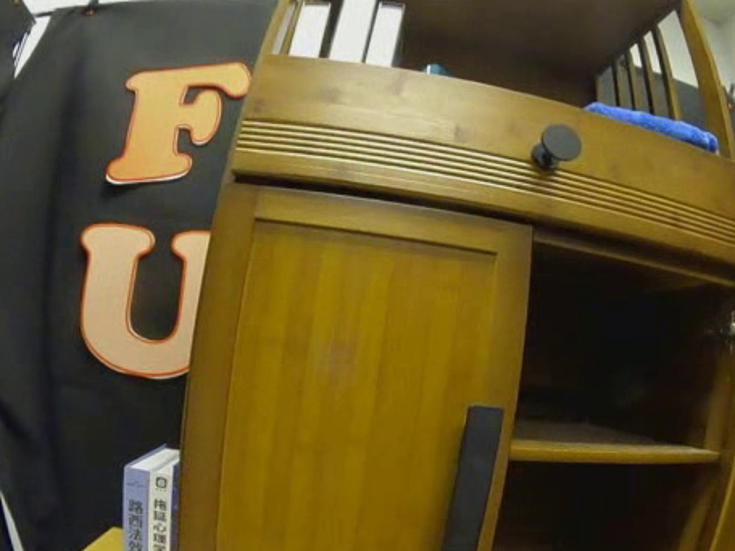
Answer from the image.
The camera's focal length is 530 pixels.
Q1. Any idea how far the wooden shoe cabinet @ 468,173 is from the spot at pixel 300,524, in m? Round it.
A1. 0.38 m

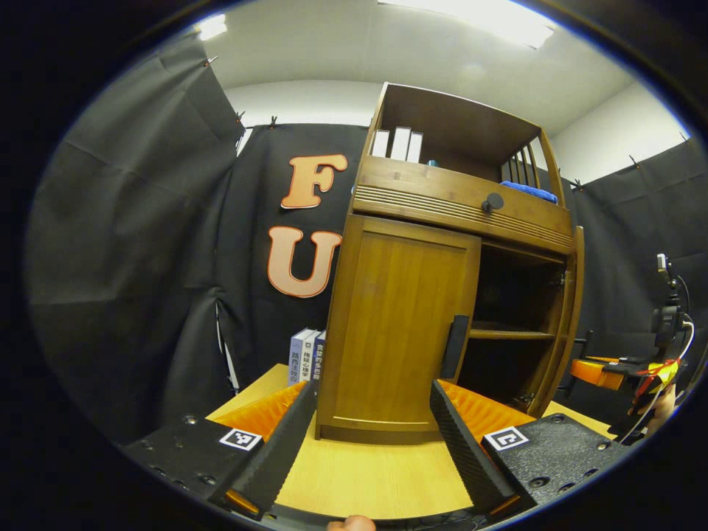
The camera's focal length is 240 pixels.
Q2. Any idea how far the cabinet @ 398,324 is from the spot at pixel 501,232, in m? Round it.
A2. 0.31 m

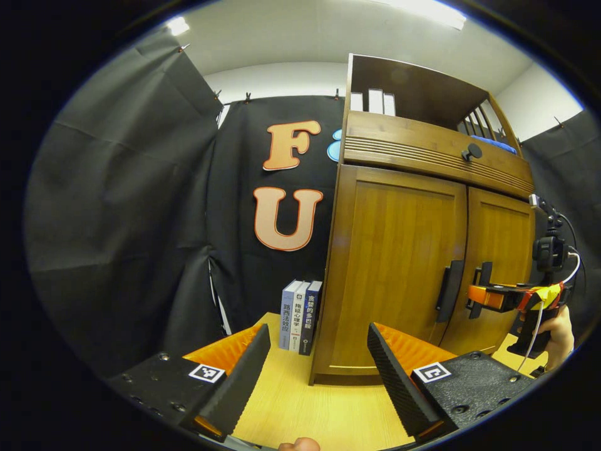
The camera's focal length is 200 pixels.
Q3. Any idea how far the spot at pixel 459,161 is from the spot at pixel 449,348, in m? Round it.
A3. 0.49 m

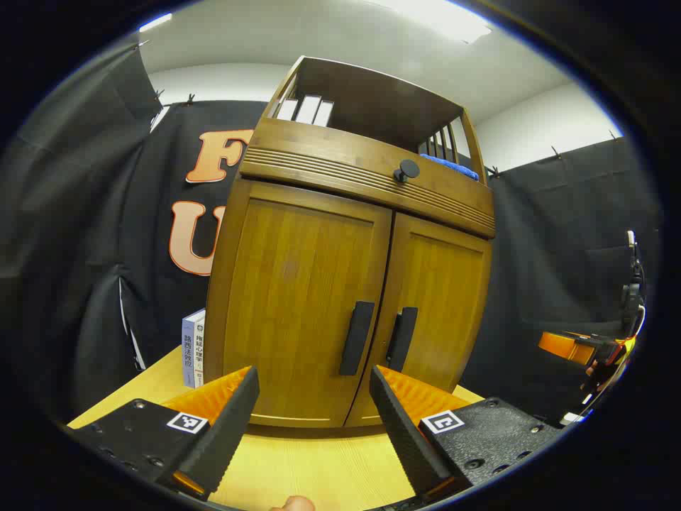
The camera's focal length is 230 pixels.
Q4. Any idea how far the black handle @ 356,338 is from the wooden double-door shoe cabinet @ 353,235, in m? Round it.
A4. 0.19 m

